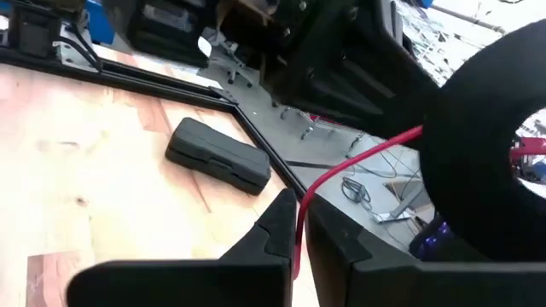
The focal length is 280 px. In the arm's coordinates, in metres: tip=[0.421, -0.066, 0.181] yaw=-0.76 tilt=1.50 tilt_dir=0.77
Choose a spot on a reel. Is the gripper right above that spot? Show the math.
Reel: pixel (486, 162)
Going straight down, the gripper lands: below the image
Gap right in the image ≈ 0.028 m
Gap up in the image ≈ -0.025 m, after correcting for the viewing angle (in raw pixels, the point is above the landing spot)
Image right, in the arm's axes = (cos(yaw), sin(yaw)) = (cos(-0.76), sin(-0.76)) = (0.725, -0.689)
Image up, in the arm's axes = (-sin(yaw), cos(yaw)) = (0.689, 0.725)
Move = gap right × image right + gap up × image up = 0.028 × (0.725, -0.689) + (-0.025) × (0.689, 0.725) = (0.003, -0.037) m
Target = tip + move = (0.421, -0.066) + (0.003, -0.037) = (0.424, -0.103) m
Length of the move = √(0.003² + (-0.037)²) = 0.037 m
Lined up (within 0.02 m)? 0.037 ≥ 0.02, so no
